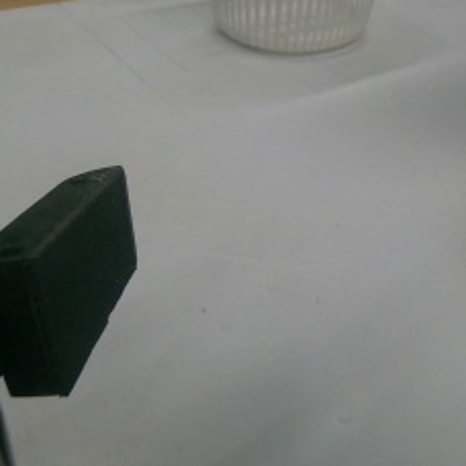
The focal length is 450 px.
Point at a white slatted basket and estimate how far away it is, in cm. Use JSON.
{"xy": [287, 13], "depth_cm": 30.1}
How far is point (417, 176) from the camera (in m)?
0.236
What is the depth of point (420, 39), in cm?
37.8
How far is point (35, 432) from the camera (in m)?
0.128
